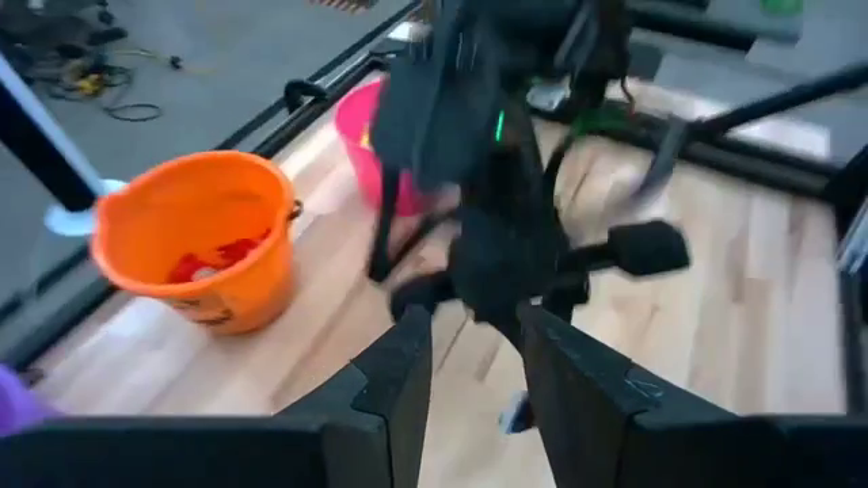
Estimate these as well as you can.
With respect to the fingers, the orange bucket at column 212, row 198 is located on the left.
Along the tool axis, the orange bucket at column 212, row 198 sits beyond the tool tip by 35 centimeters.
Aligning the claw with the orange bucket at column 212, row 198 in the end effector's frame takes 25 centimeters to the left and 5 centimeters down.
